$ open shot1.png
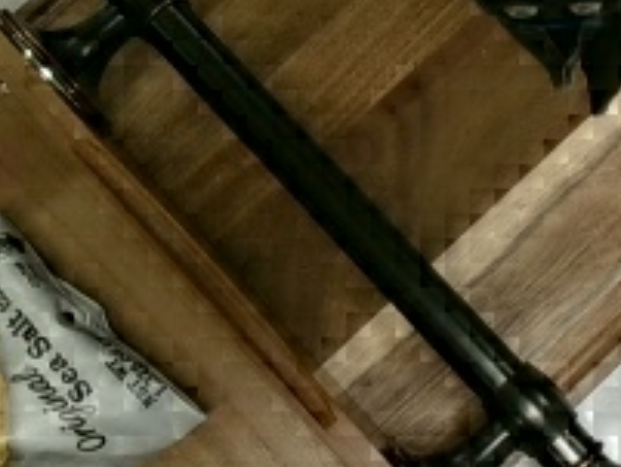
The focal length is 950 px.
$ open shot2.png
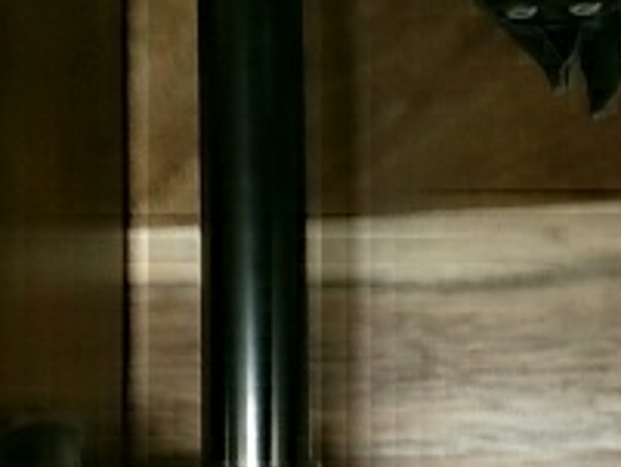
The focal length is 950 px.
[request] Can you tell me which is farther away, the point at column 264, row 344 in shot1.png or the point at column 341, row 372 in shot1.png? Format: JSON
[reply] {"result": "point at column 341, row 372 in shot1.png"}
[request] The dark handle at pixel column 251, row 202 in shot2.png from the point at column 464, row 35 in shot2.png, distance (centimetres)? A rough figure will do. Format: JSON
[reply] {"result_cm": 10}
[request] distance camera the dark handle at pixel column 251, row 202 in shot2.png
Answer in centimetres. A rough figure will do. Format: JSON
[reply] {"result_cm": 19}
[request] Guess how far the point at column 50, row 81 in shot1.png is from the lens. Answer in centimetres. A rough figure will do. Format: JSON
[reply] {"result_cm": 37}
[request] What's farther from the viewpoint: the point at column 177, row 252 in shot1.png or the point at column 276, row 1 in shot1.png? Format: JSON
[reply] {"result": "point at column 276, row 1 in shot1.png"}
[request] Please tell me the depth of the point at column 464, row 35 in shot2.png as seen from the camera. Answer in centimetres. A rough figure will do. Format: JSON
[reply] {"result_cm": 26}
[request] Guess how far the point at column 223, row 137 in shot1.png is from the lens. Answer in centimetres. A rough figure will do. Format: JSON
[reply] {"result_cm": 45}
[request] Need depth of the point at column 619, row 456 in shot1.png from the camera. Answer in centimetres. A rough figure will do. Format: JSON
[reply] {"result_cm": 41}
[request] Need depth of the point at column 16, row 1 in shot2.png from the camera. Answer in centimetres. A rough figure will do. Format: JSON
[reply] {"result_cm": 22}
